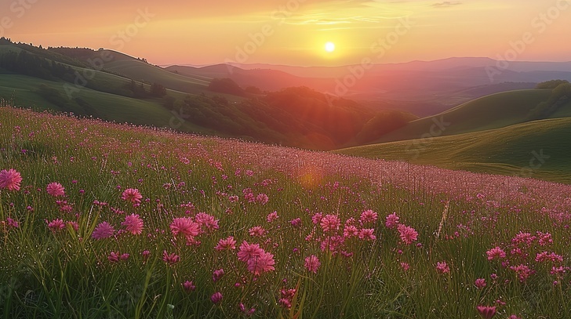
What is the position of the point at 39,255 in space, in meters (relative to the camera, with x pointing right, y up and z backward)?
(-1.50, -0.59, -2.68)

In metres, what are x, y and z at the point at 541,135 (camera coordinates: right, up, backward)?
(31.61, 2.97, -48.46)

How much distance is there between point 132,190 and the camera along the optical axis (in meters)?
3.41

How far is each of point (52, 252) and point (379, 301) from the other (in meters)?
2.15

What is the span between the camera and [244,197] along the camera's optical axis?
5.50 metres

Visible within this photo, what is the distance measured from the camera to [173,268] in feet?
8.51

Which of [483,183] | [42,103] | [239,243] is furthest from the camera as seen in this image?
[42,103]

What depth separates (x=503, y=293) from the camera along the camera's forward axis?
324cm

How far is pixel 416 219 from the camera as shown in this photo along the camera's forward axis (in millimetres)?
5971

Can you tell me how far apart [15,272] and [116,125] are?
15865 millimetres

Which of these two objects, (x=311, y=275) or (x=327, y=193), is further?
(x=327, y=193)

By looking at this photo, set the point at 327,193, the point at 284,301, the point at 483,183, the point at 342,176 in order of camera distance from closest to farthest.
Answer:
the point at 284,301 < the point at 327,193 < the point at 342,176 < the point at 483,183

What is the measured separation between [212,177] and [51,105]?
86234 mm

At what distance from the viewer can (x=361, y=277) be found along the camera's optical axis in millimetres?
2854

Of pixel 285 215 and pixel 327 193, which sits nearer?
pixel 285 215

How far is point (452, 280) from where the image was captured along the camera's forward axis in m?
3.15

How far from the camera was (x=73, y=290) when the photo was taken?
2.54m

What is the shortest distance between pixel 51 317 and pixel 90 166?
17.7 ft

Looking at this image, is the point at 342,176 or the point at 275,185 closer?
the point at 275,185

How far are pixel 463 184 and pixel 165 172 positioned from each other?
916 centimetres

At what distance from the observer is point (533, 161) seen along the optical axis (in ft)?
140

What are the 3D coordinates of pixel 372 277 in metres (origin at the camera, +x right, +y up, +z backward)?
(0.70, -0.94, -3.28)

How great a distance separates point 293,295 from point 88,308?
1161 mm
